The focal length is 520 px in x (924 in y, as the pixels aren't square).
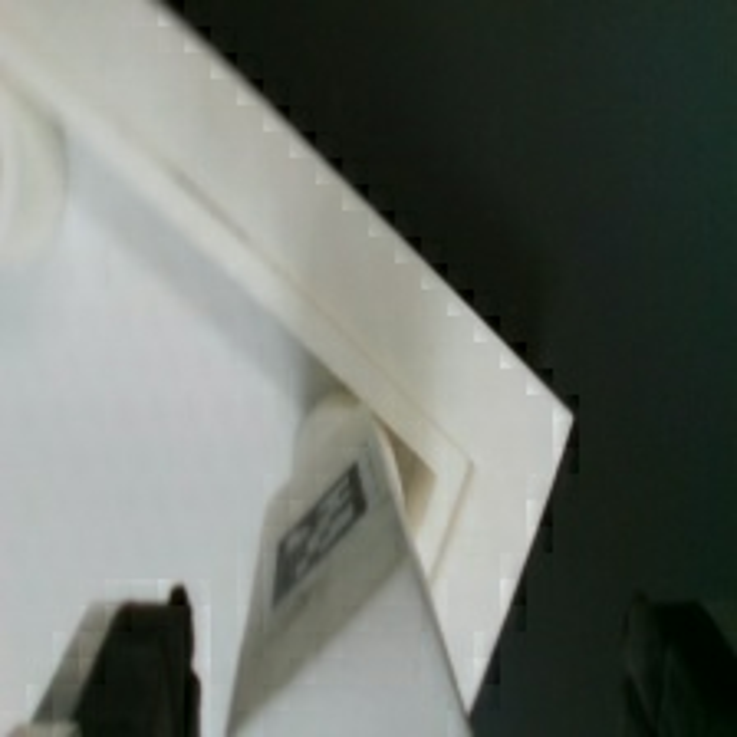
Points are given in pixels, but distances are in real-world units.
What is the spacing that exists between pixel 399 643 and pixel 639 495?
12.8 centimetres

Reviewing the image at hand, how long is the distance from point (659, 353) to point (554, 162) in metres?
0.050

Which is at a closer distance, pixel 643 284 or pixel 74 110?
pixel 74 110

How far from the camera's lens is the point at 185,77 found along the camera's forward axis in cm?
12.9

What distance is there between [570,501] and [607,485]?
0.012 metres

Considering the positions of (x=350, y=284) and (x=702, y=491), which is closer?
(x=350, y=284)

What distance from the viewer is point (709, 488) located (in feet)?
0.576

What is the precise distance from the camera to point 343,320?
0.136 metres

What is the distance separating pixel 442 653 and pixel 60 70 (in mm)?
119

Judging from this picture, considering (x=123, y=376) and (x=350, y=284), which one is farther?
(x=123, y=376)

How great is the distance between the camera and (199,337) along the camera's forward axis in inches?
6.22

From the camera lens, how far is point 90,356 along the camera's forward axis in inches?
6.17

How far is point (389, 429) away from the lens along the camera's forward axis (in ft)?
0.467

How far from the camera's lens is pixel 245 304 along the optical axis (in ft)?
0.518

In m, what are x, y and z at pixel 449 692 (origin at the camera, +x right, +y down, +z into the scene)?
(0.011, 0.028, 0.079)

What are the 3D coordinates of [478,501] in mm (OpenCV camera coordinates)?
(29, 21, 142)

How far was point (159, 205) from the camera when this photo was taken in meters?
0.131

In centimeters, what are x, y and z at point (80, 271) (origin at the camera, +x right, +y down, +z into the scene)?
(-8.7, -1.5, 15.4)

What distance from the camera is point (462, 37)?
0.160m

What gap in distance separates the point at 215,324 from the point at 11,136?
0.186 ft

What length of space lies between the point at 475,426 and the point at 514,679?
0.066 m
